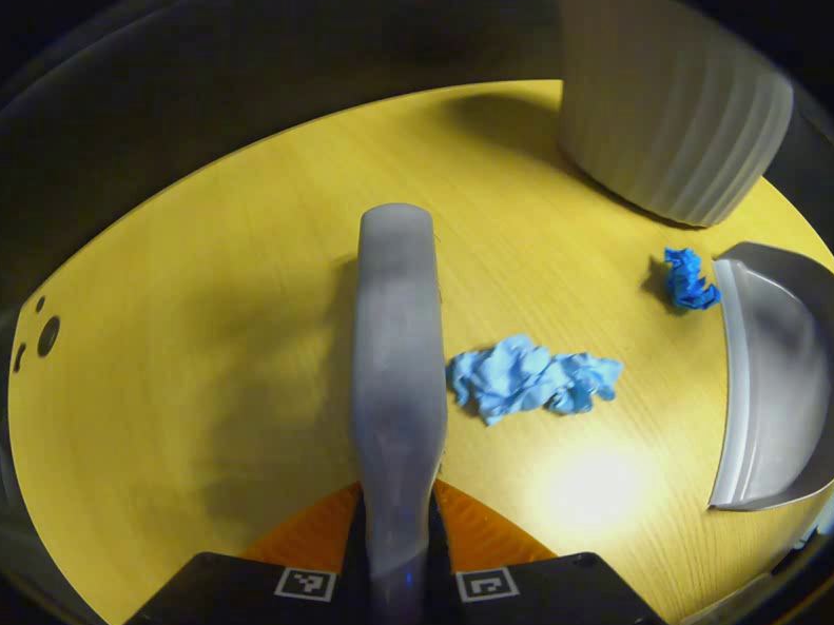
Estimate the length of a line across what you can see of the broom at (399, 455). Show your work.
True span ~ 3.1 cm
Opposite edges: (357, 457), (441, 454)
Span in the image = sqrt((441 - 357)**2 + (457 - 454)**2) = 84 px
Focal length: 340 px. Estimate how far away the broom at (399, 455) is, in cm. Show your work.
Depth = focal length * true span / span in the image = 340 * 3.1 / 84 = 12.5 cm
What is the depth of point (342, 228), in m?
0.225
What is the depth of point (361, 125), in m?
0.281
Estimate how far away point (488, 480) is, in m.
0.143
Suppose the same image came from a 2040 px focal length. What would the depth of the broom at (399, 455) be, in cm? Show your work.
Depth = focal length * true span / span in the image = 2040 * 3.1 / 84 = 75.3 cm
